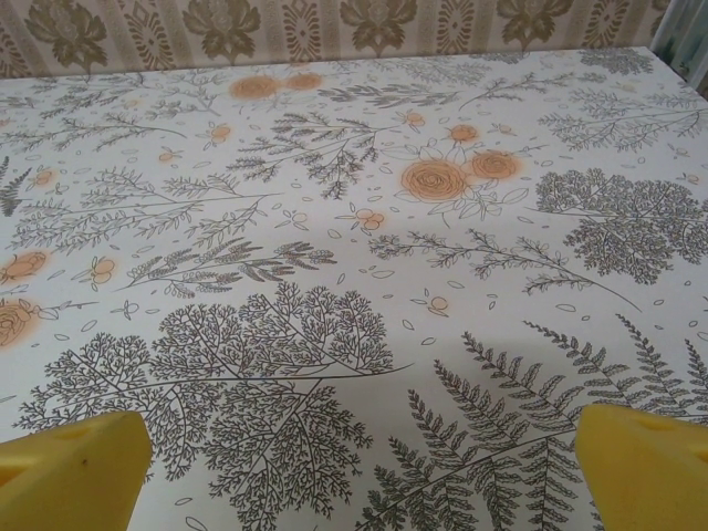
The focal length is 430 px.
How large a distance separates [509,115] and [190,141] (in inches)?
8.95

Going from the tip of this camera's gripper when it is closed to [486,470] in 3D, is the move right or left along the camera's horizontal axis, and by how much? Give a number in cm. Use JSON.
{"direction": "right", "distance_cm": 4.6}

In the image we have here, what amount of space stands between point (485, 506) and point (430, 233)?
13.3 cm

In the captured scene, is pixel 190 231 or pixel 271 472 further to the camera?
pixel 190 231

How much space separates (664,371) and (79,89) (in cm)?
44.9

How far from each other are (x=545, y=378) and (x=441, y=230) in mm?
93

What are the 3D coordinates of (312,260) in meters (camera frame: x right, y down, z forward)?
(-0.023, -0.002, 0.225)

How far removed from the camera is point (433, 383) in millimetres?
178

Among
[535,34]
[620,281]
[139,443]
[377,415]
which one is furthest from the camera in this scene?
[535,34]

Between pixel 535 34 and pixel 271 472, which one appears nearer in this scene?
pixel 271 472

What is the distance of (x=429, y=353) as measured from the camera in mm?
187

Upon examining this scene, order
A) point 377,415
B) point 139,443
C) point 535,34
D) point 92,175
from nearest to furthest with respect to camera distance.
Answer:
point 139,443
point 377,415
point 92,175
point 535,34

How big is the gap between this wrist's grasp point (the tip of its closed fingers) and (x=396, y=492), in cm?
7.5

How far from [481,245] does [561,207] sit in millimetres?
58

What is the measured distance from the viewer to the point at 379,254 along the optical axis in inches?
8.88

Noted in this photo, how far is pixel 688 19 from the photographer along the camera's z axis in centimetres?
36.9

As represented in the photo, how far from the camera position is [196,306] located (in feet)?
0.683

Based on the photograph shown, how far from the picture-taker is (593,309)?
19.9 cm

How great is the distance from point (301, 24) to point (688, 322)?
0.372 meters

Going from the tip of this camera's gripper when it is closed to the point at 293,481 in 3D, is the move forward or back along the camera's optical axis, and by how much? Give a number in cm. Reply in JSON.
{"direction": "forward", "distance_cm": 6.2}

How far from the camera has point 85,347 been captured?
0.195 meters

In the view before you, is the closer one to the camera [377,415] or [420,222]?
[377,415]

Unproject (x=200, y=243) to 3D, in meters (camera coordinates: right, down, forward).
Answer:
(-0.086, -0.012, 0.236)

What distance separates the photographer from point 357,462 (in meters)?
0.159

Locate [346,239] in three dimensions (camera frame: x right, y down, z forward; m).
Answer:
(-0.006, -0.014, 0.234)

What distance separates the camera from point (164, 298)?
0.212m

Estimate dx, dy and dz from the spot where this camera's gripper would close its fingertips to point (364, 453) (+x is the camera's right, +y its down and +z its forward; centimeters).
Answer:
(0.2, 3.5, 6.8)
